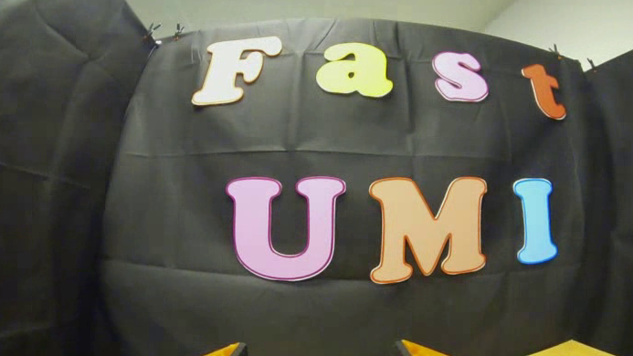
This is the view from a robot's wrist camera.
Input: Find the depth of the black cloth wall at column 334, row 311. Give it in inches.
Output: approx. 24.2 inches
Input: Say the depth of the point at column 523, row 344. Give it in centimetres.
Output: approx. 55.3 centimetres
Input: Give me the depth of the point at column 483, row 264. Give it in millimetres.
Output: approx. 626 millimetres
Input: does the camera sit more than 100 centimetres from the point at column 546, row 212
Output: no
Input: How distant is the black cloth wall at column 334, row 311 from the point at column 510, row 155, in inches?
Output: approx. 26.7 inches
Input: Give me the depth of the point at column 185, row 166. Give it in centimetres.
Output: approx. 74.1 centimetres
